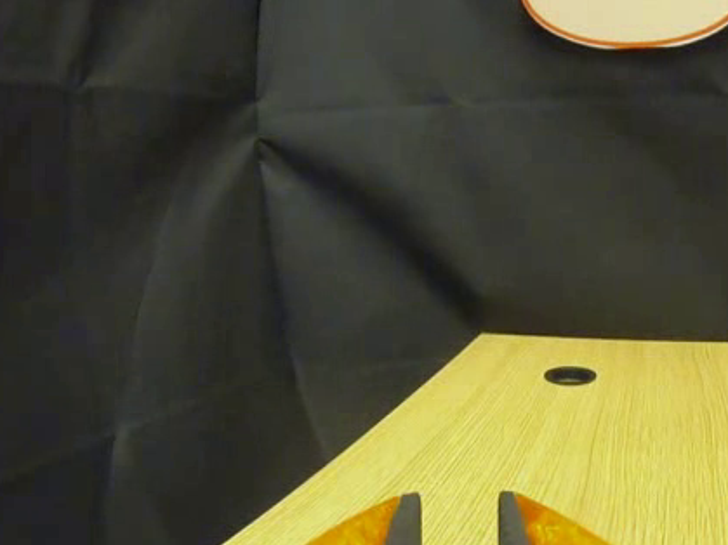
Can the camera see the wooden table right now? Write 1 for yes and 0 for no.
1
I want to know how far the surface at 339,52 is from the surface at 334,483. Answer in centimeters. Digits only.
57.2
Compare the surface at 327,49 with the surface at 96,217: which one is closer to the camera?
surface at 96,217
